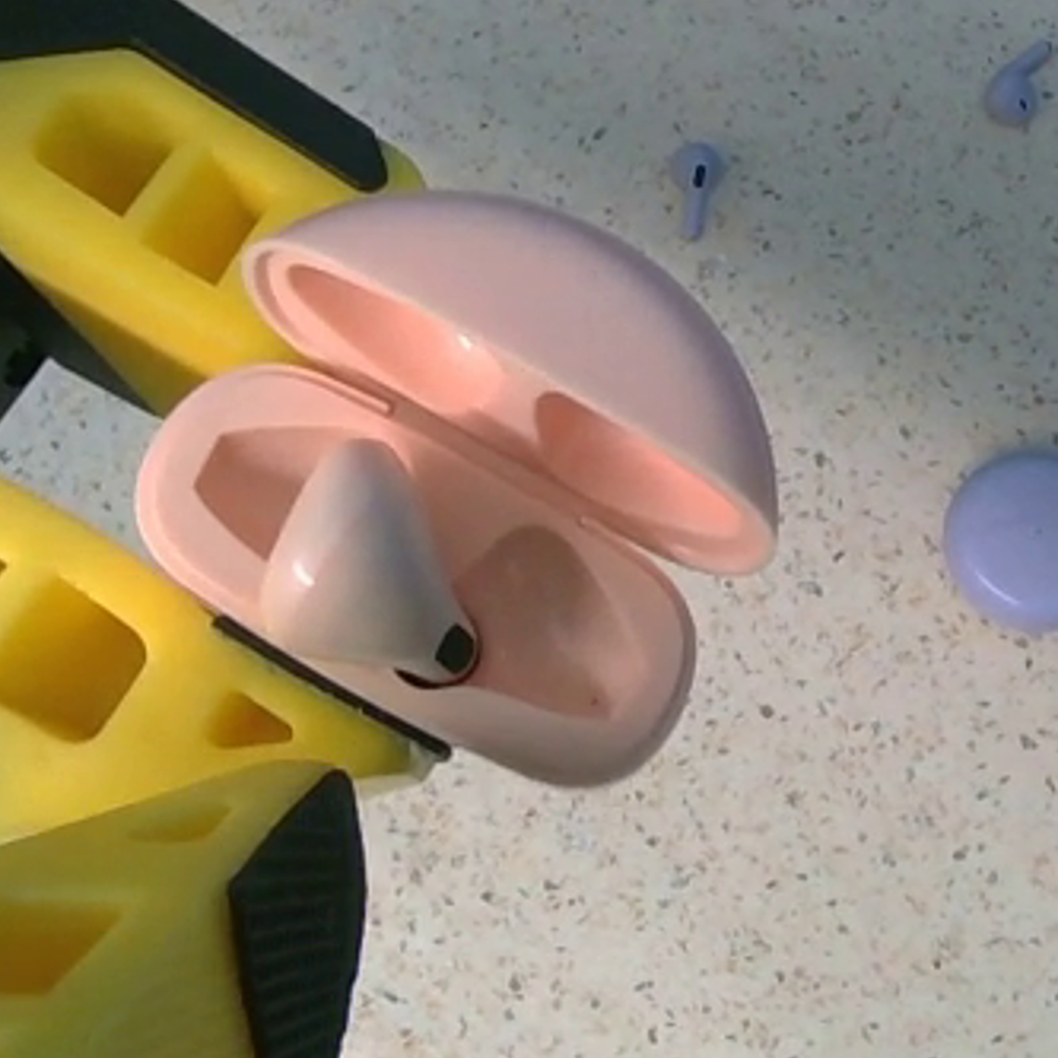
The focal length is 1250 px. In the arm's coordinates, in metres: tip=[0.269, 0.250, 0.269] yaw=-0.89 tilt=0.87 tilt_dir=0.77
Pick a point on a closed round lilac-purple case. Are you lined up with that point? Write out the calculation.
Closed round lilac-purple case: pixel (1034, 538)
Spot straight below the gripper: (825, 867)
Offset right in the image: about 0.060 m
Offset up in the image: about 0.082 m
Image right, in the arm's axes = (cos(yaw), sin(yaw)) = (cos(-0.89), sin(-0.89)) = (0.629, -0.777)
Image up, in the arm's axes = (-sin(yaw), cos(yaw)) = (0.777, 0.629)
Move = offset right * image right + offset up * image up = 0.060 * (0.629, -0.777) + 0.082 * (0.777, 0.629) = (0.101, 0.005) m
New position = tip + move = (0.269, 0.250) + (0.101, 0.005) = (0.370, 0.255) m
Distance to move = sqrt(0.101^2 + 0.005^2) = 0.101 m
Lined up (within 0.02 m)? 0.101 >= 0.02, so no
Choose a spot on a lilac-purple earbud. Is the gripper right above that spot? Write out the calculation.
Lilac-purple earbud: pixel (1021, 84)
Spot straight below the gripper: (825, 867)
Offset right in the image: about 0.073 m
Offset up in the image: about 0.230 m
Image right, in the arm's axes = (cos(yaw), sin(yaw)) = (cos(-0.89), sin(-0.89)) = (0.629, -0.777)
Image up, in the arm's axes = (-sin(yaw), cos(yaw)) = (0.777, 0.629)
Move = offset right * image right + offset up * image up = 0.073 * (0.629, -0.777) + 0.230 * (0.777, 0.629) = (0.225, 0.088) m
New position = tip + move = (0.269, 0.250) + (0.225, 0.088) = (0.494, 0.338) m
Distance to move = sqrt(0.225^2 + 0.088^2) = 0.242 m
Lined up (within 0.02 m)? 0.242 >= 0.02, so no
